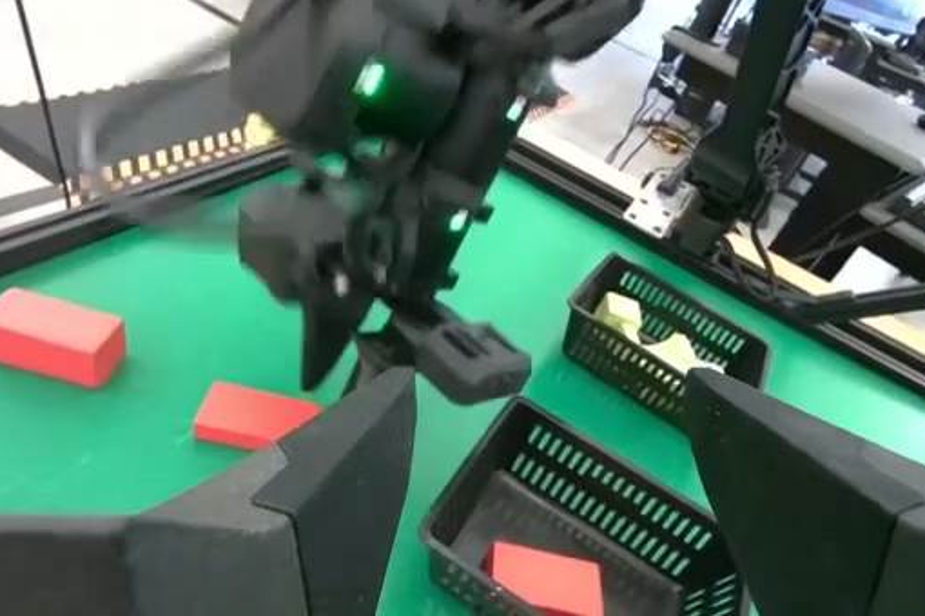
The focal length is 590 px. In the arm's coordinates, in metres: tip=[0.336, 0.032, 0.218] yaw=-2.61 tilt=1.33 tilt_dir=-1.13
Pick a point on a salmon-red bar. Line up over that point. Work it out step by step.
Salmon-red bar: pixel (46, 336)
Spot straight below the gripper: below the picture
Error right in the picture ≈ -0.195 m
Error up in the picture ≈ 0.165 m
Picture right, in the arm's axes = (cos(yaw), sin(yaw)) = (cos(-2.61), sin(-2.61)) = (-0.862, -0.507)
Picture up, in the arm's axes = (-sin(yaw), cos(yaw)) = (0.507, -0.862)
Move = error right · picture right + error up · picture up = -0.195 · (-0.862, -0.507) + 0.165 · (0.507, -0.862) = (0.252, -0.043) m
Goal = tip + move = (0.336, 0.032) + (0.252, -0.043) = (0.588, -0.011) m
Length of the move = √(0.252² + (-0.043)²) = 0.256 m
Lined up before the move (within 0.02 m)? 0.256 ≥ 0.02, so no
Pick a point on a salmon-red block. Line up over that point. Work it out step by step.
Salmon-red block: pixel (554, 580)
Spot straight below the gripper: below the picture
Error right in the picture ≈ 0.100 m
Error up in the picture ≈ 0.092 m
Picture right, in the arm's axes = (cos(yaw), sin(yaw)) = (cos(-2.61), sin(-2.61)) = (-0.862, -0.507)
Picture up, in the arm's axes = (-sin(yaw), cos(yaw)) = (0.507, -0.862)
Move = error right · picture right + error up · picture up = 0.100 · (-0.862, -0.507) + 0.092 · (0.507, -0.862) = (-0.040, -0.130) m
Goal = tip + move = (0.336, 0.032) + (-0.040, -0.130) = (0.296, -0.098) m
Length of the move = √((-0.040)² + (-0.130)²) = 0.136 m
Lined up before the move (within 0.02 m)? 0.136 ≥ 0.02, so no
